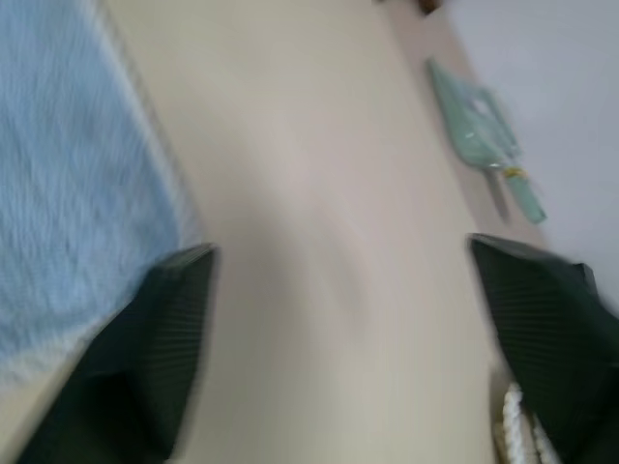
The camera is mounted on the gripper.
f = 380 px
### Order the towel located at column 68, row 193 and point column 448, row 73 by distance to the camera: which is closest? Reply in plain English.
The towel located at column 68, row 193, by the look of it.

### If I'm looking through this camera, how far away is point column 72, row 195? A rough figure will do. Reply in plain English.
It's about 0.13 m away.

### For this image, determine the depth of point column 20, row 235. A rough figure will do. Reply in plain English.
Maybe 0.12 m.

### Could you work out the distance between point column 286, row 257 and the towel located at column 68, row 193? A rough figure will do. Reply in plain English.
About 0.10 m.

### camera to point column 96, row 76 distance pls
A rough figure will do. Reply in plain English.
Maybe 0.16 m.

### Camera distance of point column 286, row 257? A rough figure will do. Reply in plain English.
0.20 m.

